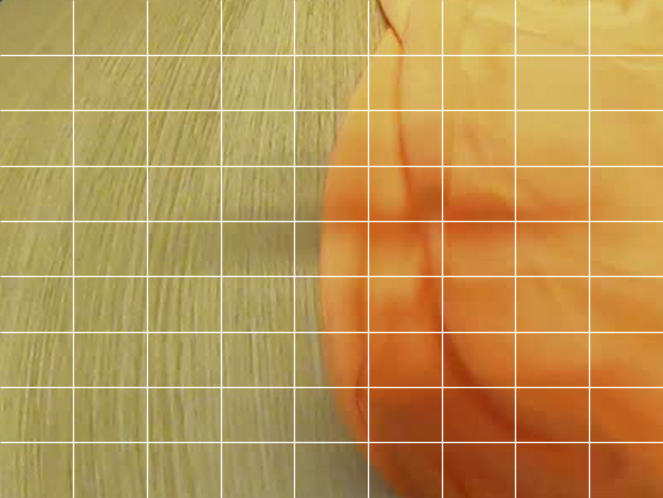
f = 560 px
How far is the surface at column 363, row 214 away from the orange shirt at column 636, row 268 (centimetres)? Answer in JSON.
{"result_cm": 9.8}

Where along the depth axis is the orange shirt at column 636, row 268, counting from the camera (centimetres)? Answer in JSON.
{"result_cm": 15.8}

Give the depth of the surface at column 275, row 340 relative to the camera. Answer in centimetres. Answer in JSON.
{"result_cm": 17.6}

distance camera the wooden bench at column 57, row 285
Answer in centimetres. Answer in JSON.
{"result_cm": 21.0}

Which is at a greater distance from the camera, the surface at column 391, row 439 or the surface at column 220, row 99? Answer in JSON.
{"result": "surface at column 220, row 99"}

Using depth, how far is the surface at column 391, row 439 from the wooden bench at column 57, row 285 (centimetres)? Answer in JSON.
{"result_cm": 15.4}

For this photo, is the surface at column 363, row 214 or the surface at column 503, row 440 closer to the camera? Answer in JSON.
{"result": "surface at column 503, row 440"}

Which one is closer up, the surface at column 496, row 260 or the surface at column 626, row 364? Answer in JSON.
{"result": "surface at column 626, row 364"}

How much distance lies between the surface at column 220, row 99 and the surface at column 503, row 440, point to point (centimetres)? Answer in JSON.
{"result_cm": 21.5}

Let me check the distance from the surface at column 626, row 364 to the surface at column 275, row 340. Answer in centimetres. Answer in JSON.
{"result_cm": 11.1}

